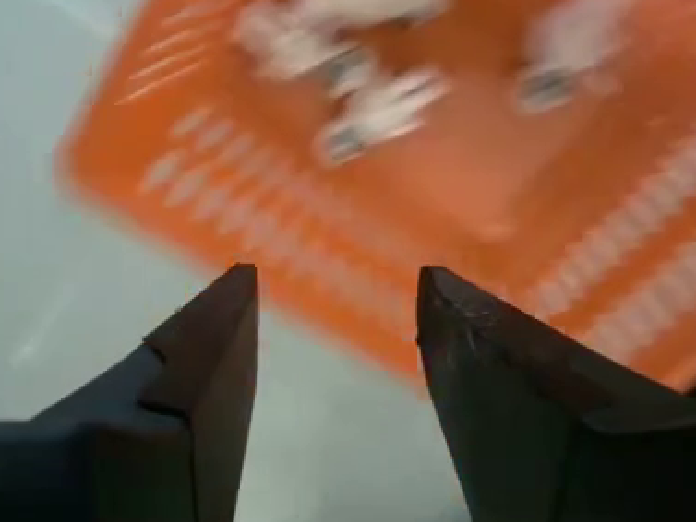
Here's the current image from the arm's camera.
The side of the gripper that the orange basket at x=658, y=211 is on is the right.
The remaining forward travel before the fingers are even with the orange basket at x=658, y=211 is 0.06m.
